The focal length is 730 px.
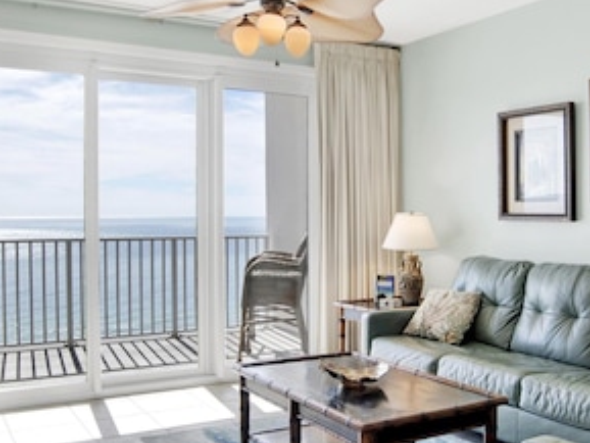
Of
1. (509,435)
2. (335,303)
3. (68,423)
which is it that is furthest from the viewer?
(335,303)

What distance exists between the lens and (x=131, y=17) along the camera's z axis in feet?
16.5

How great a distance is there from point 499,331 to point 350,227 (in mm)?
1701

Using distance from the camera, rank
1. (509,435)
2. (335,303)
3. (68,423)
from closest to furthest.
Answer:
(509,435)
(68,423)
(335,303)

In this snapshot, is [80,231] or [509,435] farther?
[80,231]

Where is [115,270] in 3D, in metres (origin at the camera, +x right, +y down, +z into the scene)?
(-1.31, 0.36, 5.52)

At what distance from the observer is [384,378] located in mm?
3364

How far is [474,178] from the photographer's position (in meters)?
5.14

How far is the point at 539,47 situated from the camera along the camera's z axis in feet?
15.0

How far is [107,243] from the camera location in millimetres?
5415

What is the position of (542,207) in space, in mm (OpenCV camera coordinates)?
(1577, -91, 4582)

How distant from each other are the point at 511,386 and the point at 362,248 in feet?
7.76

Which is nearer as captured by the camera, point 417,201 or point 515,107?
point 515,107

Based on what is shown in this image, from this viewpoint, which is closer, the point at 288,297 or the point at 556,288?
the point at 556,288

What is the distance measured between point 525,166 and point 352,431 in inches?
102

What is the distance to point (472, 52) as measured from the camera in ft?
16.9

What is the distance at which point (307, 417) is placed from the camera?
10.2 ft

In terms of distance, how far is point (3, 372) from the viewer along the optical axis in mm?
5098

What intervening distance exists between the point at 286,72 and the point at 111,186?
1556 mm

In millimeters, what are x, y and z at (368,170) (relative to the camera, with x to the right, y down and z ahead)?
(587, -403, 5771)

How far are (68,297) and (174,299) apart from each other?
802 millimetres

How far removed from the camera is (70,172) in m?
4.96

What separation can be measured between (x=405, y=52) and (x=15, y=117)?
294 centimetres
